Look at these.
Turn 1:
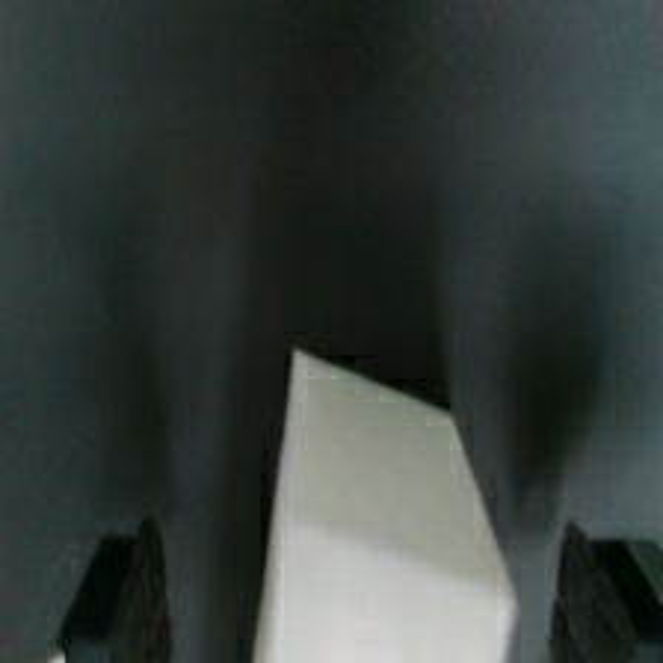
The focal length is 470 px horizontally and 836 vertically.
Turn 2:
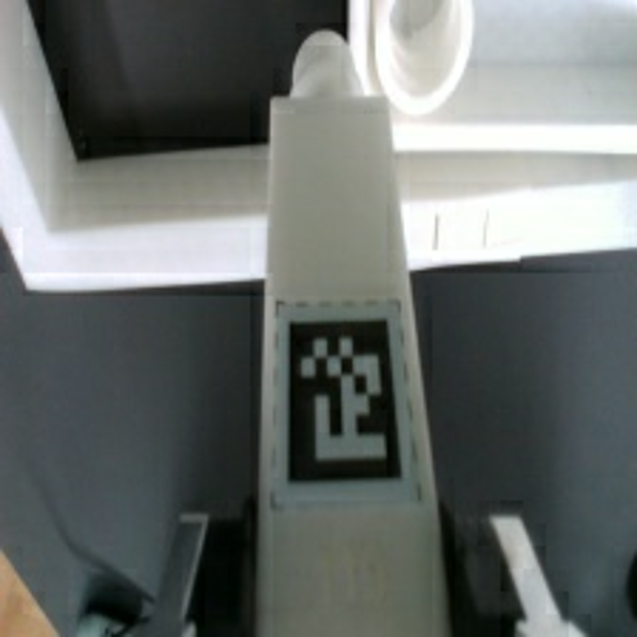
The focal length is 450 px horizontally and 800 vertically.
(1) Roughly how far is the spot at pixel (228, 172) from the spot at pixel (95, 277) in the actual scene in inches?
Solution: 2.6
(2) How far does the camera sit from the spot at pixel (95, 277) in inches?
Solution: 8.0
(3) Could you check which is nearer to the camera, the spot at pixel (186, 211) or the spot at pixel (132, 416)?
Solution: spot at pixel (186, 211)
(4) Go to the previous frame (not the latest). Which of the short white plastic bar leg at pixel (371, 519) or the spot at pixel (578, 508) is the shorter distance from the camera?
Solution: short white plastic bar leg at pixel (371, 519)
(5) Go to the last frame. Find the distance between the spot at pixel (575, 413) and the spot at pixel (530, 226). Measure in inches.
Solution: 5.0
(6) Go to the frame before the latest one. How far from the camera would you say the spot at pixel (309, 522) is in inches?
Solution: 2.3
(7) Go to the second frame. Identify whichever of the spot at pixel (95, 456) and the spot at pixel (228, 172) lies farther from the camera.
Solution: spot at pixel (95, 456)
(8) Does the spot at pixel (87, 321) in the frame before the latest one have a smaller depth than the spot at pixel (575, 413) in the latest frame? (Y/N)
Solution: Y
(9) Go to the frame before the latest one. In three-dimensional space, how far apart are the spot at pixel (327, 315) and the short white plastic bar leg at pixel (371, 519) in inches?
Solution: 1.1
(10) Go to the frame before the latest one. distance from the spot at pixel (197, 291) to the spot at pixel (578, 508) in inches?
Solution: 3.1
